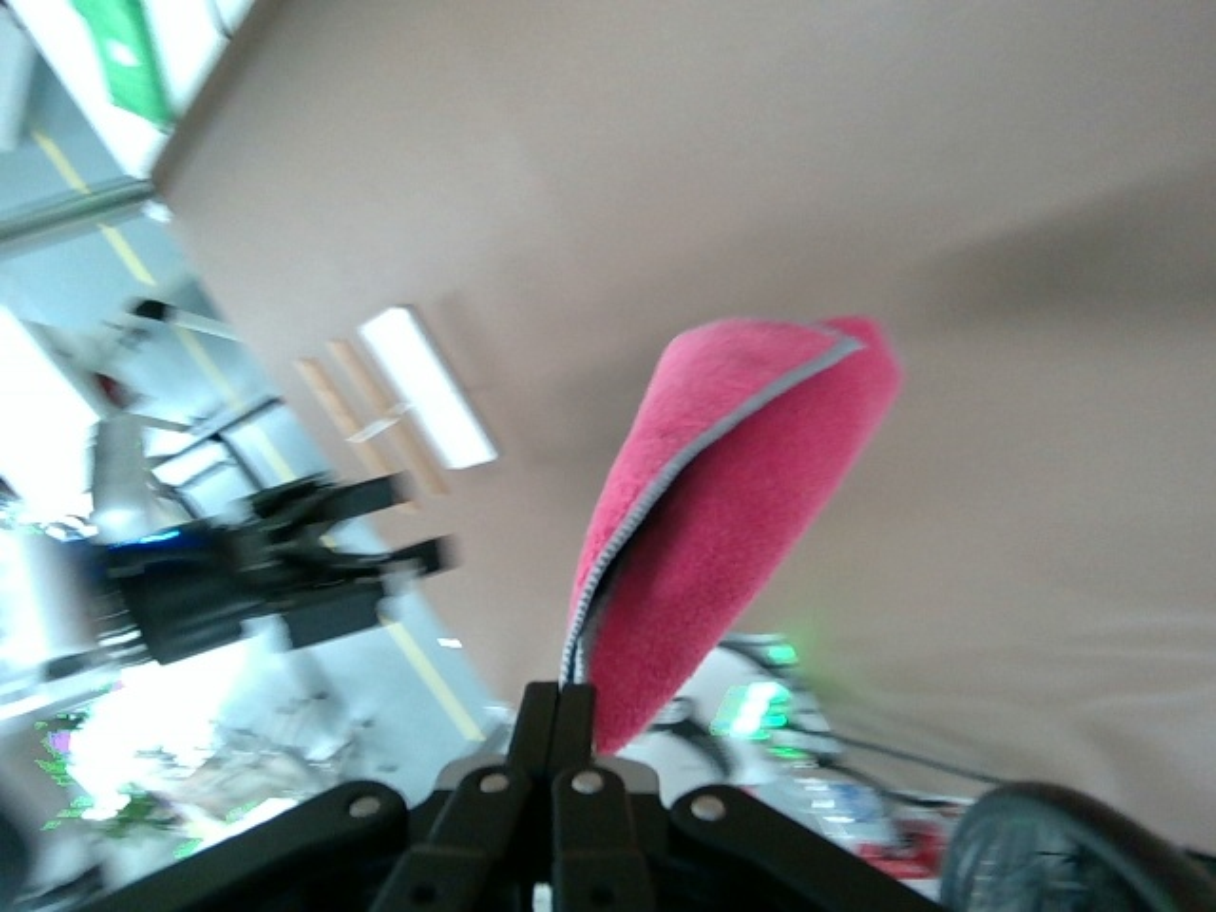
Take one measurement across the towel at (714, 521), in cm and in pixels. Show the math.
Real size ≈ 5.4 cm
Edge pixels: (618, 456), (778, 565)
Size in the image = √((778 − 618)² + (565 − 456)²) = 194 px
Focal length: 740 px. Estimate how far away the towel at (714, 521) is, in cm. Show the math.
Distance from the camera = focal length × real size / size in the image = 740 × 5.4 / 194 = 20.6 cm
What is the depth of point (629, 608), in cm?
19.4
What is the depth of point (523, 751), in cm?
12.9
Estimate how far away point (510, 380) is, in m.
0.930
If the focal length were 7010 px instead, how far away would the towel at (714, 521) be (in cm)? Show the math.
Distance from the camera = focal length × real size / size in the image = 7010 × 5.4 / 194 = 195.1 cm
